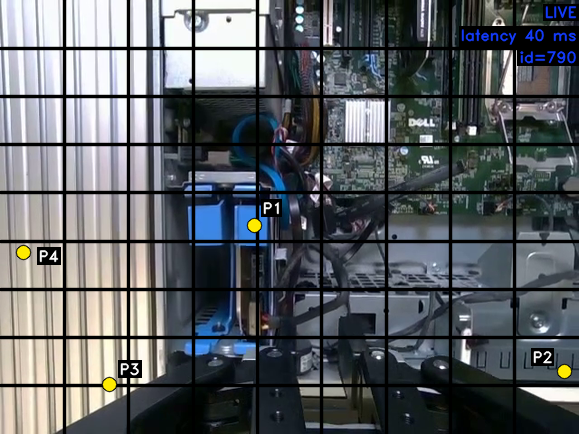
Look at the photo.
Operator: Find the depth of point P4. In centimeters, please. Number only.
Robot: 39.3
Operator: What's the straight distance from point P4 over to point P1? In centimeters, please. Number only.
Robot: 32.0
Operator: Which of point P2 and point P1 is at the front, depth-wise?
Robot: point P1
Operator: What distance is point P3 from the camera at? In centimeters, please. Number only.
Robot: 40.0
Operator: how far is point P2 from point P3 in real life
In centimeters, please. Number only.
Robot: 44.5
